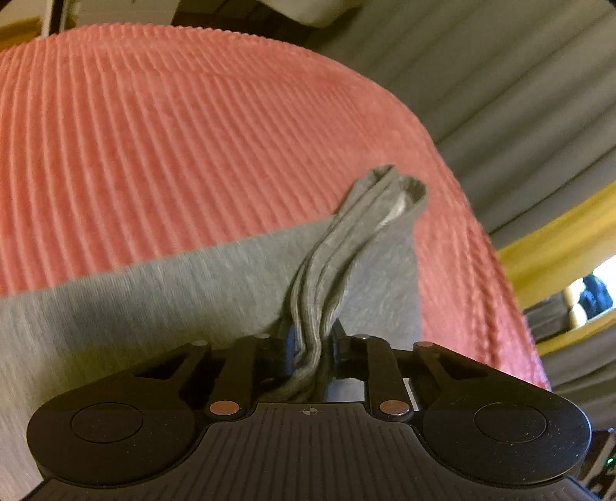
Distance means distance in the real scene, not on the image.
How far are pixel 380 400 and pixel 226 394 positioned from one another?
0.130 feet

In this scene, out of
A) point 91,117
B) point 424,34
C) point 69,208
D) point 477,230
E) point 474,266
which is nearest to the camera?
point 69,208

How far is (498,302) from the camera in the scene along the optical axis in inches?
15.40

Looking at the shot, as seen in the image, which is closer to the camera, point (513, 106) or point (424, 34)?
point (513, 106)

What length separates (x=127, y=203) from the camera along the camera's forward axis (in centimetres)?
14.5

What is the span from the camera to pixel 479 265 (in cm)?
38.5

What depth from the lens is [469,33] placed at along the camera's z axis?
76.4cm

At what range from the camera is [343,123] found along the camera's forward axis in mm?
336

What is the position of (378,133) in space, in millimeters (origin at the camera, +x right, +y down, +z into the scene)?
(97, -172, 381)

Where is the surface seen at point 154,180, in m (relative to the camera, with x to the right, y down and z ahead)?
(-0.100, -0.048, 0.161)

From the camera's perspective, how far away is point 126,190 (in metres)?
0.15

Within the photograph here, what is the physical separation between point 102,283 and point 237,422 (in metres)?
0.11

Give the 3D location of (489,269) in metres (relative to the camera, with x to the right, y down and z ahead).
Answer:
(0.310, 0.025, 0.431)

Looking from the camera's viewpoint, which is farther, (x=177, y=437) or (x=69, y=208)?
(x=69, y=208)

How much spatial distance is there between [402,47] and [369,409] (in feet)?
4.63

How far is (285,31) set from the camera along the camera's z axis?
1.21 metres

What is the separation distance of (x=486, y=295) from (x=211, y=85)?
1.429ft

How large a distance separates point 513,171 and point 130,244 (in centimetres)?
111.5

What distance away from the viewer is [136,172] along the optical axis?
0.510ft

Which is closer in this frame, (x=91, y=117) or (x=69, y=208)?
(x=69, y=208)

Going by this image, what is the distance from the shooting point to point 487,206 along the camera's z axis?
92.9 cm

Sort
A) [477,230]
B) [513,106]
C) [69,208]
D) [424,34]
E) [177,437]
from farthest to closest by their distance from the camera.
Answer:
[424,34], [513,106], [477,230], [69,208], [177,437]

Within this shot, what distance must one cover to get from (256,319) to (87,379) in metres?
0.09
